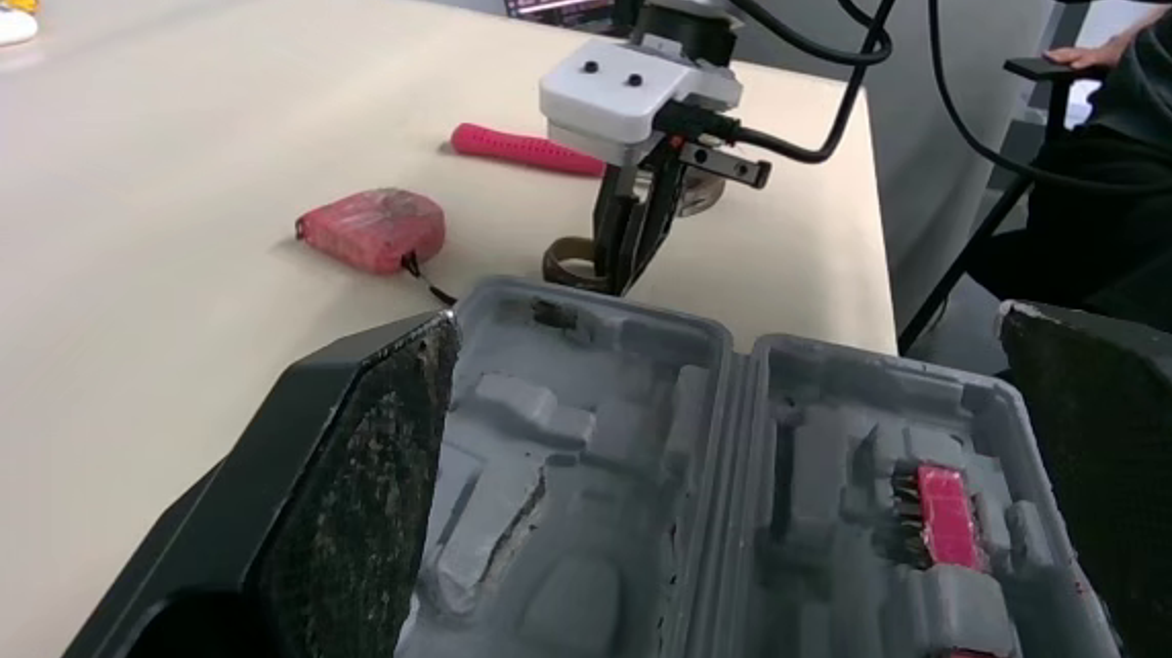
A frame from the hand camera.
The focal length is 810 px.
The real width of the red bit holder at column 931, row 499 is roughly 24 millimeters.
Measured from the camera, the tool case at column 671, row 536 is 256 millimeters away.
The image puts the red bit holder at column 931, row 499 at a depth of 274 millimeters.
